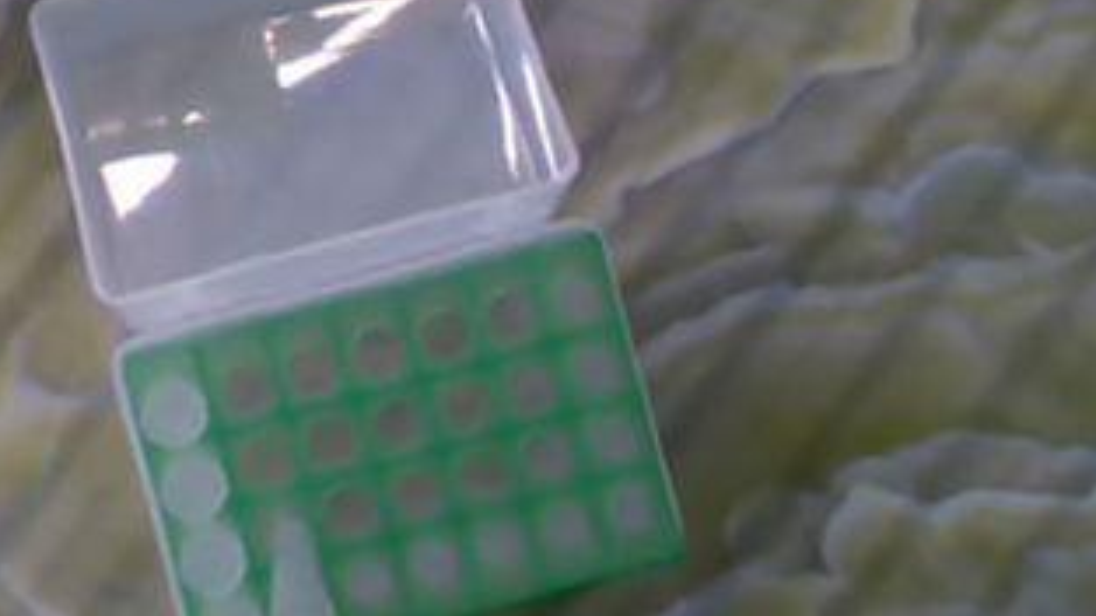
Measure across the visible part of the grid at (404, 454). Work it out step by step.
Real span ~ 12.1 cm
Edge pixels: (160, 520), (643, 390)
Apparent span = sqrt((643 - 160)**2 + (520 - 390)**2) = 500 px
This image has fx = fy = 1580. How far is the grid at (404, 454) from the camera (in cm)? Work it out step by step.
Depth = focal length * real span / apparent span = 1580 * 12.1 / 500 = 38.2 cm
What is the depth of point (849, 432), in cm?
52.4
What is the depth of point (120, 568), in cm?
50.9
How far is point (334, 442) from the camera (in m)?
0.38
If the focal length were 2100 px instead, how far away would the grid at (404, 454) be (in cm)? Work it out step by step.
Depth = focal length * real span / apparent span = 2100 * 12.1 / 500 = 50.8 cm
